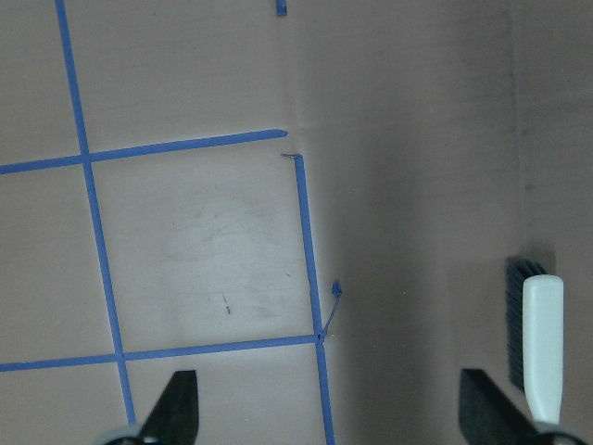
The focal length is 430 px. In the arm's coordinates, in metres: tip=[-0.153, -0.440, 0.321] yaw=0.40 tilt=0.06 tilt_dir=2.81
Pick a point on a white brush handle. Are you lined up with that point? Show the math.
White brush handle: pixel (542, 289)
Spot straight below the gripper: (324, 252)
Gap right in the image ≈ 0.216 m
Gap up in the image ≈ -0.032 m
Image right, in the arm's axes = (cos(yaw), sin(yaw)) = (cos(0.40), sin(0.40)) = (0.921, 0.389)
Image up, in the arm's axes = (-sin(yaw), cos(yaw)) = (-0.389, 0.921)
Move = gap right · image right + gap up · image up = 0.216 · (0.921, 0.389) + (-0.032) · (-0.389, 0.921) = (0.211, 0.055) m
Goal = tip + move = (-0.153, -0.440) + (0.211, 0.055) = (0.058, -0.385) m
Length of the move = √(0.211² + 0.055²) = 0.218 m
Lined up (within 0.02 m)? 0.218 ≥ 0.02, so no
